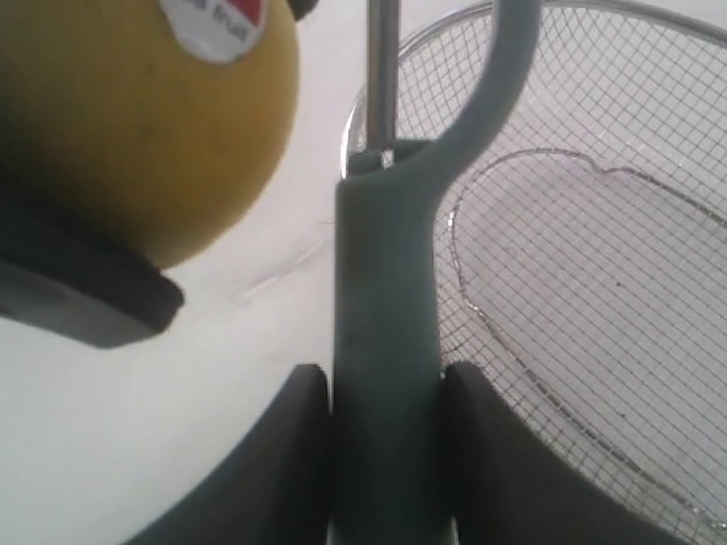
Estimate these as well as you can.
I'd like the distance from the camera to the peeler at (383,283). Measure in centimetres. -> Approximately 10.4 cm.
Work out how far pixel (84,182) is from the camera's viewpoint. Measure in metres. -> That's 0.086 m.
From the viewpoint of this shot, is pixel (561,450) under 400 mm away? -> Yes
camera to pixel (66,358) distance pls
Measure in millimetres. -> Its depth is about 301 mm.
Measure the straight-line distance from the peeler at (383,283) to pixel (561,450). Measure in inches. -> Best guess: 7.9 in.
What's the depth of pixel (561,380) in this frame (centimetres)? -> Estimated at 28.7 cm.
